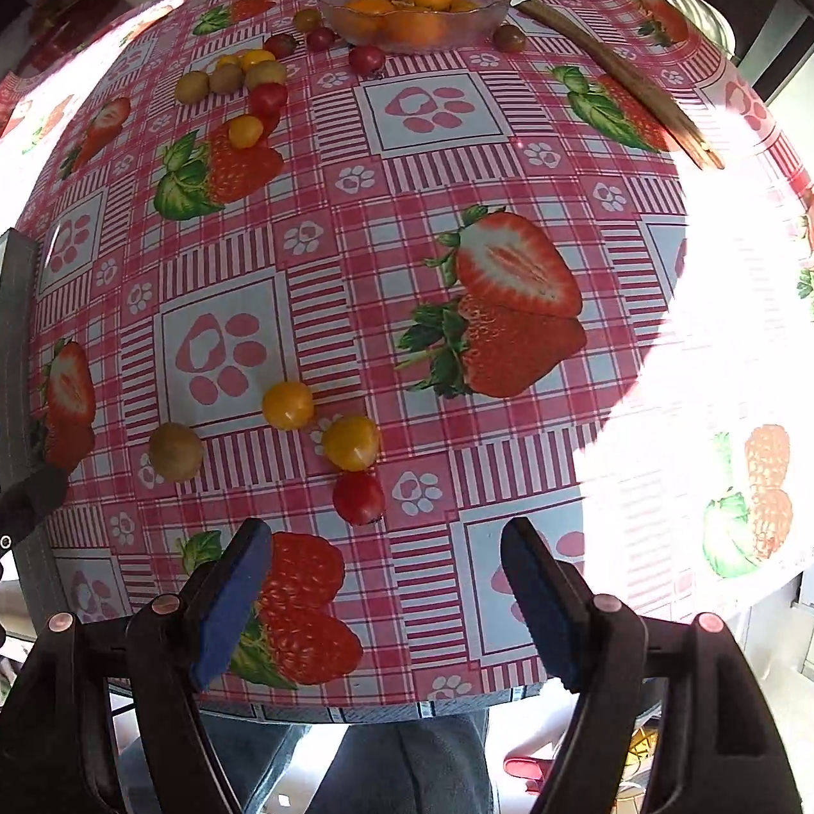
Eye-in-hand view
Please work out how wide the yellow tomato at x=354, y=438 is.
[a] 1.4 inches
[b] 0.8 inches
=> [b]
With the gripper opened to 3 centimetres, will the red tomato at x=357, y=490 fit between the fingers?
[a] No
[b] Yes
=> [b]
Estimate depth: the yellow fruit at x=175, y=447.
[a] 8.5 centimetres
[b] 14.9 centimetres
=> [b]
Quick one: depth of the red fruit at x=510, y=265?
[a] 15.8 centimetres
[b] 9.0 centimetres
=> [a]
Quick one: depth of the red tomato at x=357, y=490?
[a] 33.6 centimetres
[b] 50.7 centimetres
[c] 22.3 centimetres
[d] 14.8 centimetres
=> [d]
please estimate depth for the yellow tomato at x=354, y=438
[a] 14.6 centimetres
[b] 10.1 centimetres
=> [a]
